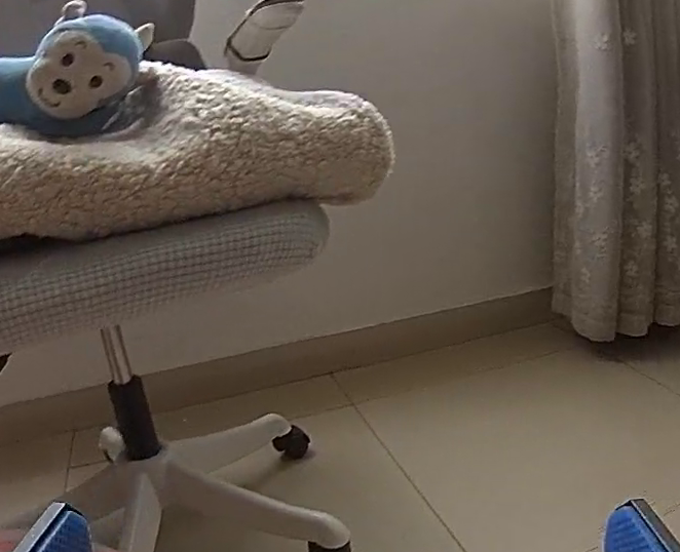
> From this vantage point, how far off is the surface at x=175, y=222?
0.58 meters.
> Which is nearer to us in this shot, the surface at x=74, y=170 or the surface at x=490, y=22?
The surface at x=74, y=170.
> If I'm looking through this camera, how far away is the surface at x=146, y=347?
1.31 meters.
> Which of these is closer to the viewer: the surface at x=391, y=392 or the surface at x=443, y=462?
The surface at x=443, y=462.
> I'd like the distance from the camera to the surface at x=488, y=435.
1.09 meters.
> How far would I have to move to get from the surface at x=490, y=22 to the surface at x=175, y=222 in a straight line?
1.07 meters.
